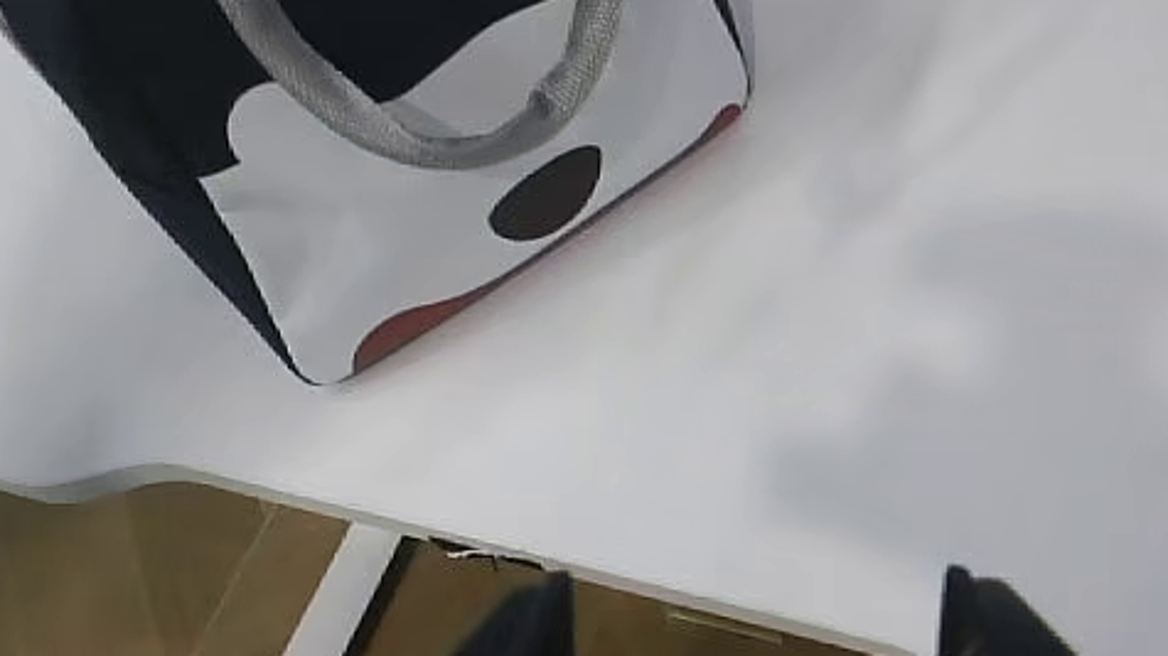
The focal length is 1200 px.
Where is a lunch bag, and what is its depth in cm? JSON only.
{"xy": [389, 99], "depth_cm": 40.8}
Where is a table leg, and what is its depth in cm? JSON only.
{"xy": [315, 652], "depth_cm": 130.6}
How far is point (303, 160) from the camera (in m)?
0.42
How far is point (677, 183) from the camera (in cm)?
53.3
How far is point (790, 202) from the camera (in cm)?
52.1
